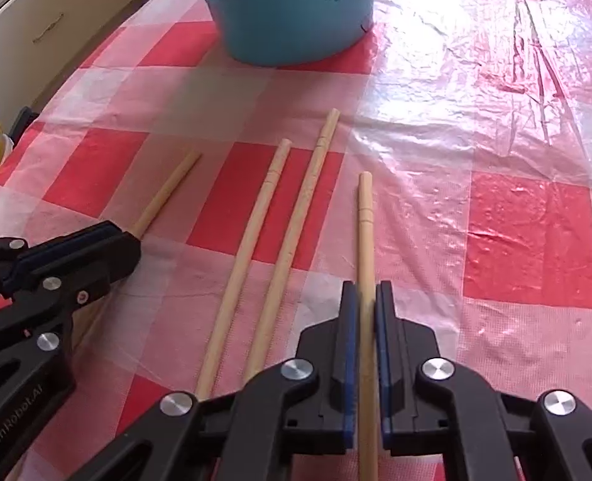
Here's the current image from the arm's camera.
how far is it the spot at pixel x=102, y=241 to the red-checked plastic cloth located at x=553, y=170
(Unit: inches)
They're about 7.4 in apart.
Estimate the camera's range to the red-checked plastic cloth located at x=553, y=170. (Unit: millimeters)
135 mm or so.
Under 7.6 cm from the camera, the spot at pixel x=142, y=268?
no
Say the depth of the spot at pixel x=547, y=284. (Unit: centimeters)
11.5 cm or so.
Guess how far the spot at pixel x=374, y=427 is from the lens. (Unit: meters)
The spot at pixel x=374, y=427 sits about 0.109 m away.
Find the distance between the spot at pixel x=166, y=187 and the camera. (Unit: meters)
0.174 m or so.
